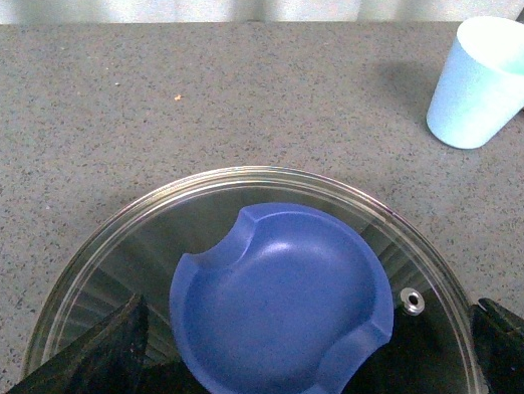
Query: What depth would a depth sensor at the camera report for the lid knob @ [279, 306]? Use a full sentence.
Result: As far as I can tell, the lid knob @ [279, 306] is 107 mm from the camera.
Query: open gripper how much for the lid knob @ [279, 306]? Use a full sentence.
Result: The real-world width of the lid knob @ [279, 306] is close to 50 mm.
